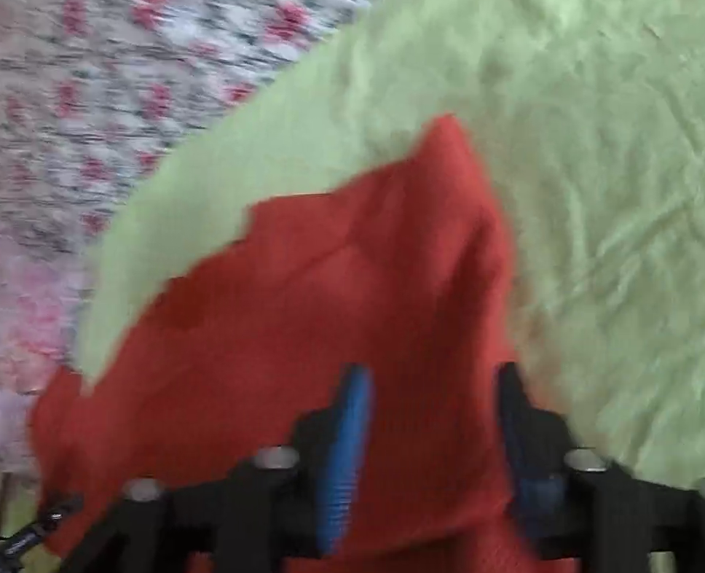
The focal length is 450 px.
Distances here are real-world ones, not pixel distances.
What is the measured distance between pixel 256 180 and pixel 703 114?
0.32 metres

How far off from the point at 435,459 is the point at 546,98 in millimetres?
183

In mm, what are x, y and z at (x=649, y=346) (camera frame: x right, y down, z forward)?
(98, 21, 127)

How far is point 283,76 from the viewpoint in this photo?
0.39 metres

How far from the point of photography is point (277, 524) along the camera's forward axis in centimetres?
7.0

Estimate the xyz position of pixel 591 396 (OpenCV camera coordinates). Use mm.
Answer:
(80, 38, 136)

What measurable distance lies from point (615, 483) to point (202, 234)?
392 mm

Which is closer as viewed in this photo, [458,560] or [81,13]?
[458,560]

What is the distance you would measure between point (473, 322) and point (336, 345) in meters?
0.09

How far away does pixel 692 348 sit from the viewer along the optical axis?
0.376 ft

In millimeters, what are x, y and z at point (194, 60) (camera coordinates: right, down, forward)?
(-164, -216, 389)

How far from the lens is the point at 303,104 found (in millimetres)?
364

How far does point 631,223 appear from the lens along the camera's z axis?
151 millimetres

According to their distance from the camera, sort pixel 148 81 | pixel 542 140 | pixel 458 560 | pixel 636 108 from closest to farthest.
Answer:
1. pixel 458 560
2. pixel 636 108
3. pixel 542 140
4. pixel 148 81

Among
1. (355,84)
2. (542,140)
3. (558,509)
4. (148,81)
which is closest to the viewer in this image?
(558,509)

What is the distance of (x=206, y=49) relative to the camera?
379 mm

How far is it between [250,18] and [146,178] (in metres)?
0.25

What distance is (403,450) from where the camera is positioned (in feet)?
0.54

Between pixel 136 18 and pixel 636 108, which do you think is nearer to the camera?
pixel 636 108

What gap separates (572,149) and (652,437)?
134mm

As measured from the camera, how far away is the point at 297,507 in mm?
76

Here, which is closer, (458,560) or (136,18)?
(458,560)

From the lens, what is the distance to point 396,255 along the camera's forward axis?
22.3 centimetres
